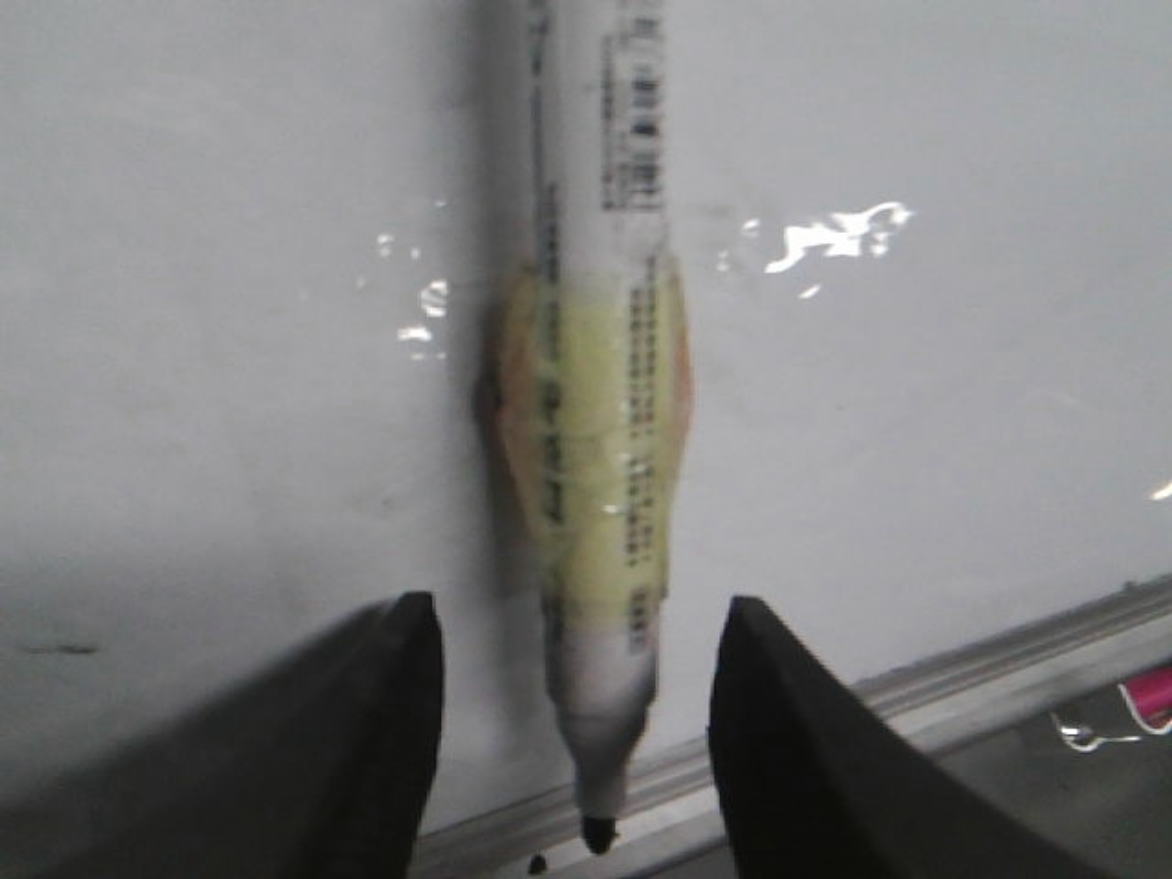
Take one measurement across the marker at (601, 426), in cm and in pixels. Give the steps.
Actual span ≈ 2.8 cm
Edges: (500, 426), (687, 426)
Apparent span = 687 − 500 = 187 px
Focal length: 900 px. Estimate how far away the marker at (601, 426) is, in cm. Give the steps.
Distance = focal length × actual span / apparent span = 900 × 2.8 / 187 = 13.5 cm
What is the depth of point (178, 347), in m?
0.121
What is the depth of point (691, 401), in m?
0.144
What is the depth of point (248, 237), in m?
0.122
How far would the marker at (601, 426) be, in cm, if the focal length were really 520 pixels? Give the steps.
Distance = focal length × actual span / apparent span = 520 × 2.8 / 187 = 7.8 cm
